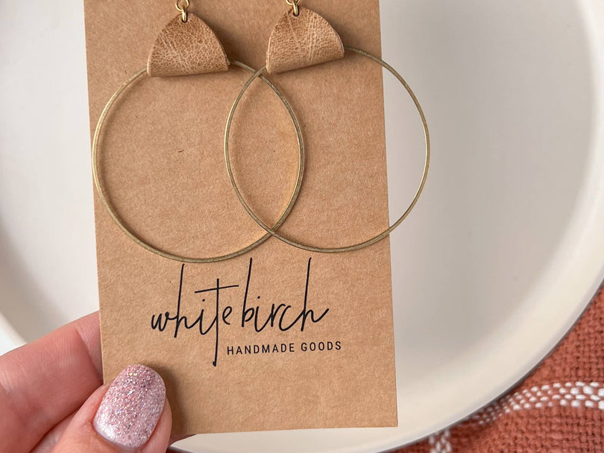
i need the depth for the kraft paper card
Round it.
approximately 19 cm
What distance separates the gold hoop located at column 166, row 252 from the camera? Round it.
approximately 19 cm
I want to know how far the brass hoop earring located at column 188, row 60 is from the camera. Round it.
approximately 19 cm
Depth to the white ceramic plate, please. Round it.
approximately 25 cm
What's the z-distance of pixel column 353, row 234 from the camera? Round it.
approximately 19 cm
Compute the norm of the vector from the white ceramic plate located at column 448, row 26 to the gold hoop located at column 166, row 252. Round it.
approximately 10 cm
What is the depth value of pixel column 145, row 191? Round it.
approximately 19 cm
